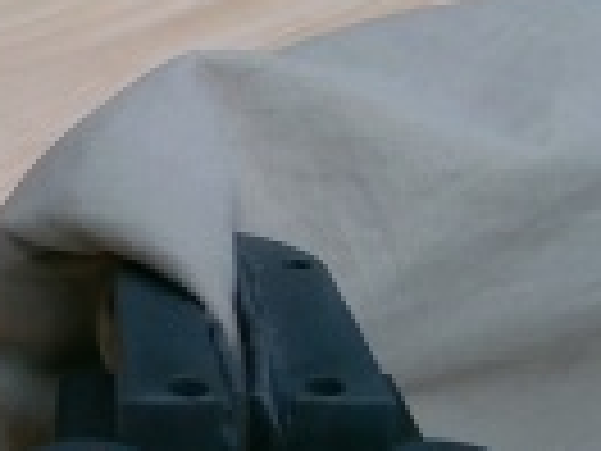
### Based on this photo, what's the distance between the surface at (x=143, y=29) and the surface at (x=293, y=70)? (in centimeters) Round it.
Around 26 centimeters.

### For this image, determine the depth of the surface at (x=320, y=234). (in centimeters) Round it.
Around 13 centimeters.

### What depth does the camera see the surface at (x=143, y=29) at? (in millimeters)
Around 391 millimeters.

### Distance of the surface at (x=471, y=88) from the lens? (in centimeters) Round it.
Around 16 centimeters.

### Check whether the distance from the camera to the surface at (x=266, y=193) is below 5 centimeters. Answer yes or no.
No.

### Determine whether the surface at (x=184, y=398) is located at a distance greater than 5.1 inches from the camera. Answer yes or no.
No.

